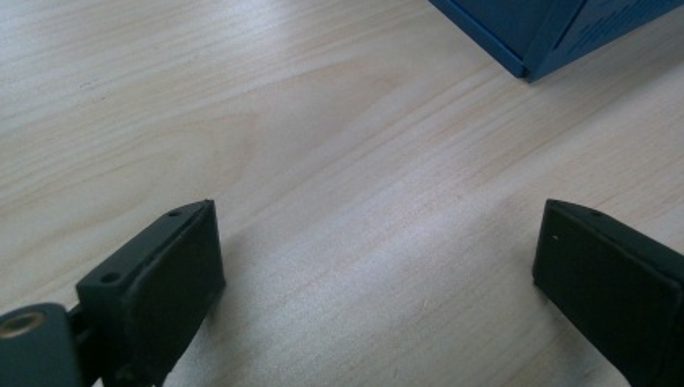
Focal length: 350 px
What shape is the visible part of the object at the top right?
Boxy, with a sharp corner

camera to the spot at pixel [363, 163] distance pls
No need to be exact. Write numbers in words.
one hundred seventeen millimetres

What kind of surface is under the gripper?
It is a light surface with a wood-grain pattern.

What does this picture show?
A robot gripper's two dark jaws are open above a pale wood-grain surface, with part of a blue object at the top right.

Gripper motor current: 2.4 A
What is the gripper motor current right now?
The gripper motor current is 2.4 A.

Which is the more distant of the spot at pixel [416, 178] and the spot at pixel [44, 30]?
the spot at pixel [44, 30]

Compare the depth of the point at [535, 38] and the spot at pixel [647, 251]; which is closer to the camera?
the spot at pixel [647, 251]

